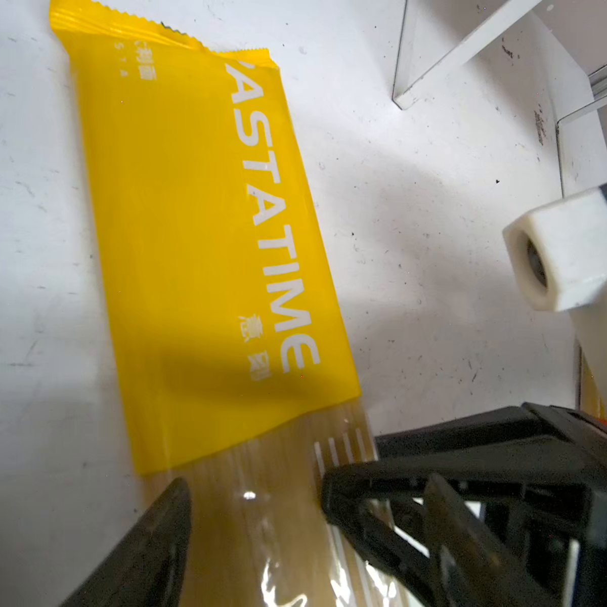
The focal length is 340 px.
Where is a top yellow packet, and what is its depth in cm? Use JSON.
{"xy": [224, 314], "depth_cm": 12.4}
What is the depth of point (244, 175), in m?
0.140
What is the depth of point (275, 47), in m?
0.190
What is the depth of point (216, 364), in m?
0.121
